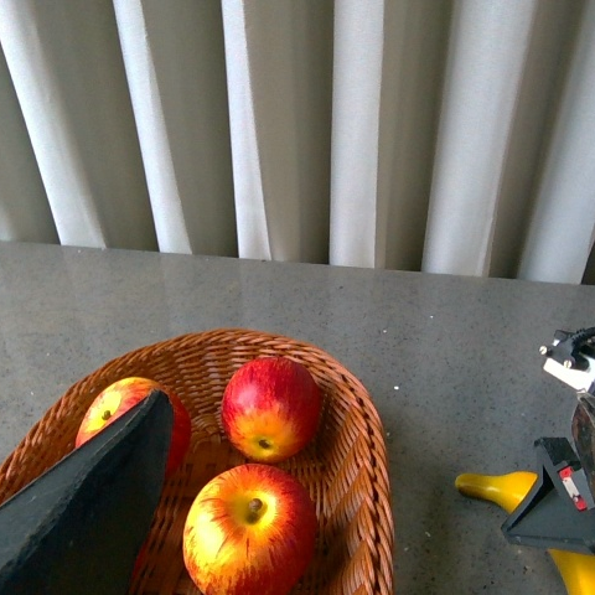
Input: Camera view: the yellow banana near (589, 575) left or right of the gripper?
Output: right
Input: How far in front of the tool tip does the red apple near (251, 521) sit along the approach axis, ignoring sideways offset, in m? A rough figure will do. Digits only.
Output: 0.09
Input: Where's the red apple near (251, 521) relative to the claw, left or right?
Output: left
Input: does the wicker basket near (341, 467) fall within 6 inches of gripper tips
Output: no
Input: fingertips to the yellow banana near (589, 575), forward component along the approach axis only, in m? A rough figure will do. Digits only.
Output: 0.09
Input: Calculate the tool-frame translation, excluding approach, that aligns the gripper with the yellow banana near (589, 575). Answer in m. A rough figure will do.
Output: 0.15 right, then 0.21 down
